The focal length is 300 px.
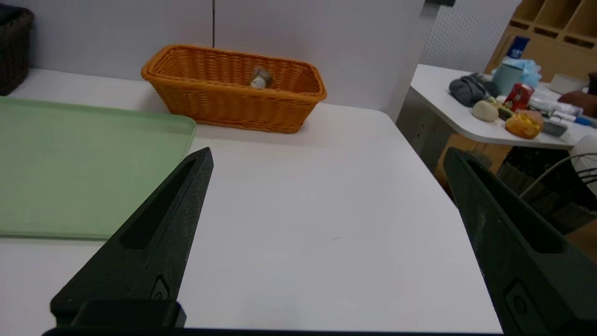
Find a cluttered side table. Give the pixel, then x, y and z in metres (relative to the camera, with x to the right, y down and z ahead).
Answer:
(447, 107), at (0.389, -0.165, 0.798)

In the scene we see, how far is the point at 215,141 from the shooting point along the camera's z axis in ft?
1.567

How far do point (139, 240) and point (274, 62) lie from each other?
574 mm

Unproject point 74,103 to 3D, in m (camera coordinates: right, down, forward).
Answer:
(-0.358, -0.105, 0.475)

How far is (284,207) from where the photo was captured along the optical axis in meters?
0.381

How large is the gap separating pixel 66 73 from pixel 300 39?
46.4cm

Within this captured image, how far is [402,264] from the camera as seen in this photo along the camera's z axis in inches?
13.28

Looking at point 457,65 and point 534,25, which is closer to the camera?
point 457,65

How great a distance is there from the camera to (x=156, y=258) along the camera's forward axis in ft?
0.238

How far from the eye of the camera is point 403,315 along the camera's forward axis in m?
0.286

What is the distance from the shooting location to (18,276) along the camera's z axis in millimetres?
255

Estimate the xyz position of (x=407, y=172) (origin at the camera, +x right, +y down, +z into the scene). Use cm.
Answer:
(17.6, 0.4, 49.9)

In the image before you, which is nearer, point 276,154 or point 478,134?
point 276,154

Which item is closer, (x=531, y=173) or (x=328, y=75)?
(x=328, y=75)

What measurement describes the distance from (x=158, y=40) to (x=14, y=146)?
1.015 feet

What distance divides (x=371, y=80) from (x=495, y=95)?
46.7 centimetres

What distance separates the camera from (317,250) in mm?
333

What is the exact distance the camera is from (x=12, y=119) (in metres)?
0.429
